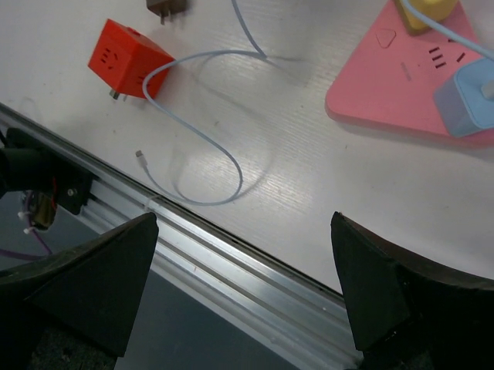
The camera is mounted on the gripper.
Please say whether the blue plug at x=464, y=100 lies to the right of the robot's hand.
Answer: Yep
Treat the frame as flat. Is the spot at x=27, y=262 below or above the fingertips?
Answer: Below
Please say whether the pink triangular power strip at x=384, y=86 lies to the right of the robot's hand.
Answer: Yep
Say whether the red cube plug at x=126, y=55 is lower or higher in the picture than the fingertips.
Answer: Higher
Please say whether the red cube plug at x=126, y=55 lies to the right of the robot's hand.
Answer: Nope
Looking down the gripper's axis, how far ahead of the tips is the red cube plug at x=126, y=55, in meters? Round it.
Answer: Around 0.22 m
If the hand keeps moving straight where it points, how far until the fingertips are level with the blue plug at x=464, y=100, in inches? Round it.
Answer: Around 3 in
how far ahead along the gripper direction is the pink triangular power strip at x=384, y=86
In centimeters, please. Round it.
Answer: Around 13 cm
